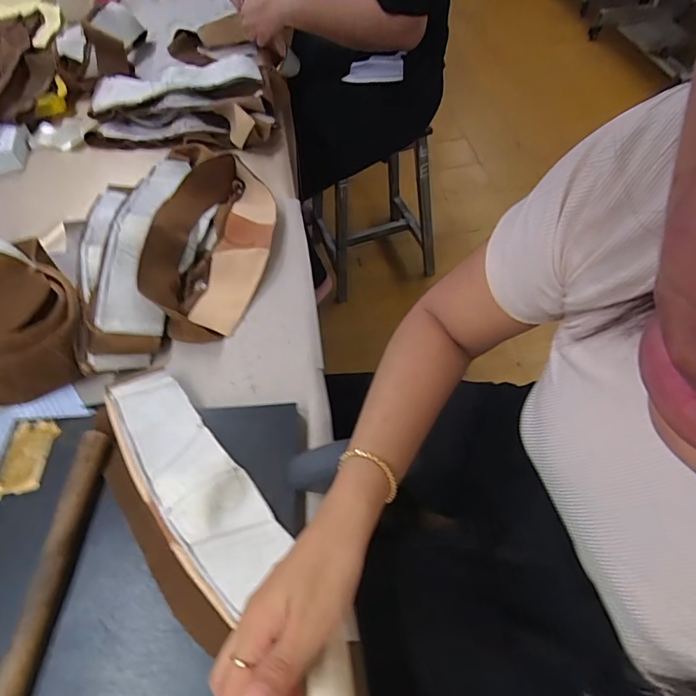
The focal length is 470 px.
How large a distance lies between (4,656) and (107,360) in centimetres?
27.8

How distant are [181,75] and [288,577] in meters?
0.829

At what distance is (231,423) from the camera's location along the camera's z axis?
0.494 m

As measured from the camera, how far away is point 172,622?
0.384m

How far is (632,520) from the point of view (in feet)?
0.855

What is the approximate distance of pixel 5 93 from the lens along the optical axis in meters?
0.838

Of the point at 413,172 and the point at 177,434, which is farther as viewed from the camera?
the point at 413,172

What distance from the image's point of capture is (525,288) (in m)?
0.299

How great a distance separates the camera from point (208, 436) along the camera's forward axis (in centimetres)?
47.7

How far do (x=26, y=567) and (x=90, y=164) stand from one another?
69.2 centimetres

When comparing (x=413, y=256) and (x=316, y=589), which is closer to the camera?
(x=316, y=589)

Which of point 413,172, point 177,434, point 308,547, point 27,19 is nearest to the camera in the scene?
point 308,547

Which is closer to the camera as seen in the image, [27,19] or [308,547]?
[308,547]

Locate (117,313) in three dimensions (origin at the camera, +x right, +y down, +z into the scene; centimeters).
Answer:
(-26.9, -4.0, 54.8)

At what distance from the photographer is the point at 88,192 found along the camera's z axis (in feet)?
2.774

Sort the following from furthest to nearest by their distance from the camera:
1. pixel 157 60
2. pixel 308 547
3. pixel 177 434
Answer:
pixel 157 60
pixel 177 434
pixel 308 547

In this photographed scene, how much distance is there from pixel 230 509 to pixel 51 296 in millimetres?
350

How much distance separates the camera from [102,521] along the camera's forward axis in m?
0.435

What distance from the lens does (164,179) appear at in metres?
0.710

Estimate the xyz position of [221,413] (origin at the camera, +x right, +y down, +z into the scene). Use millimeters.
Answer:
(-133, 69, 496)

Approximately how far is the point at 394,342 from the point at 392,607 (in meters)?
0.267

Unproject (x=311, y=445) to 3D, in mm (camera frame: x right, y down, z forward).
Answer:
(-39, 103, 496)

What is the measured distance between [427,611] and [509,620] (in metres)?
0.078
